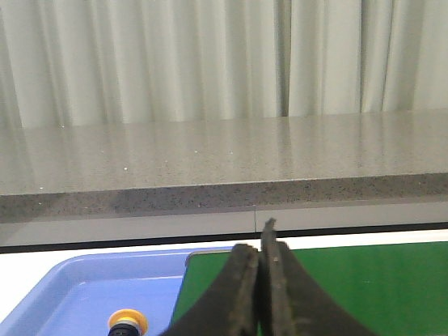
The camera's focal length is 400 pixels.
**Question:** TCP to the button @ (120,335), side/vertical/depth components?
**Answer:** left by 5.1 in / down by 7.9 in / forward by 8.2 in

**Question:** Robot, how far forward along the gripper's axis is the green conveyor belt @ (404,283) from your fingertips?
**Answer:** ~8.6 in

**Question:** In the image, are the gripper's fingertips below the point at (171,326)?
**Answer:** no

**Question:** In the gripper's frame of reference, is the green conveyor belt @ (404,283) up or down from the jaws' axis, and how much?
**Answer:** down by 6.0 in

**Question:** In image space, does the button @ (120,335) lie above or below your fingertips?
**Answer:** below

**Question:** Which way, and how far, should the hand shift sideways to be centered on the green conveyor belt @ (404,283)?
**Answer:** right by 5.5 in

